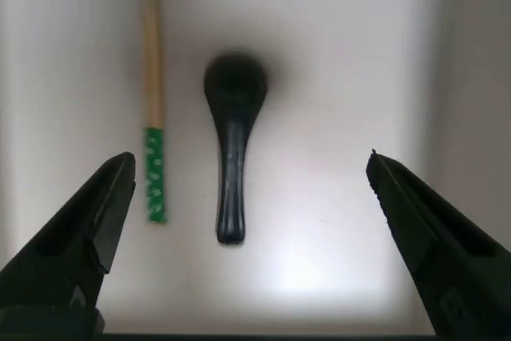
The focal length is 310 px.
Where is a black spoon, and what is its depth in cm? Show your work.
Location: (232, 152)
Edges: (236, 52), (236, 244)
Size in the image = 244 - 52 = 192 px
Real size: about 14.7 cm
Distance from the camera = focal length * real size / size in the image = 310 * 14.7 / 192 = 23.7 cm
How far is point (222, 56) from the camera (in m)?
0.224
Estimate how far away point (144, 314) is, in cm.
27.3
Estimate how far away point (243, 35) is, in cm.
22.1
